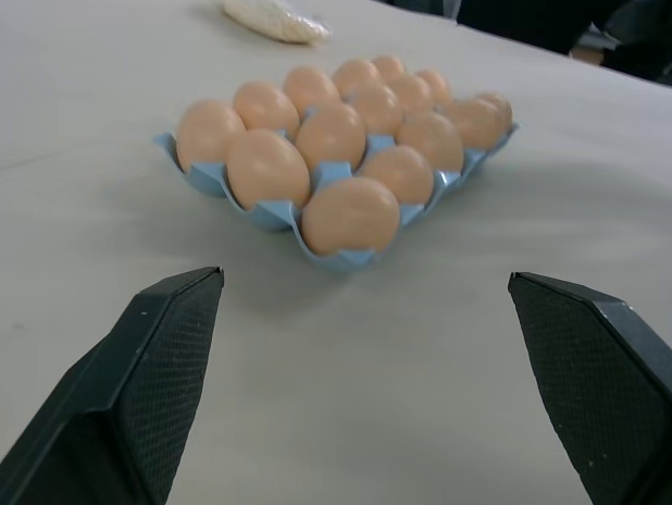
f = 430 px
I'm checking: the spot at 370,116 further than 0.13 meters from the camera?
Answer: yes
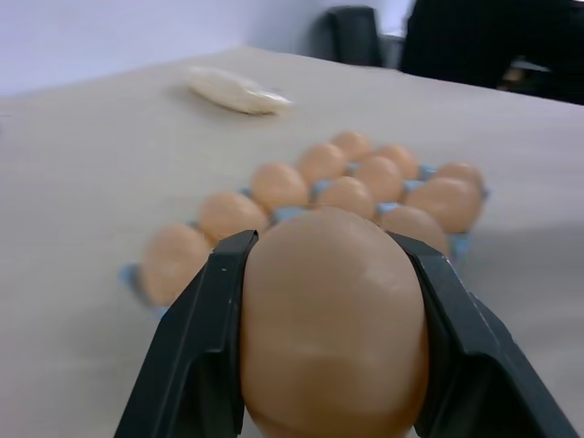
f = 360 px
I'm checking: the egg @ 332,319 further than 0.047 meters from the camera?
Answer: yes
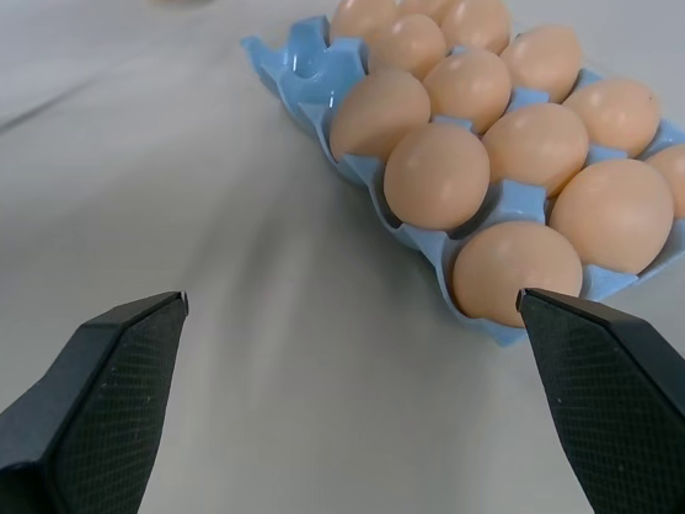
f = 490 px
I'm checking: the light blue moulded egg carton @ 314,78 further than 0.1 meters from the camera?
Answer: yes
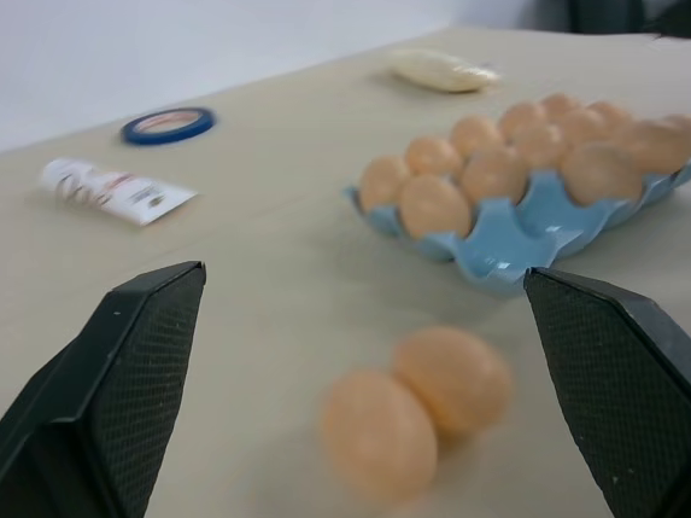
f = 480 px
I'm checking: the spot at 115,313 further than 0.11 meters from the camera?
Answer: no
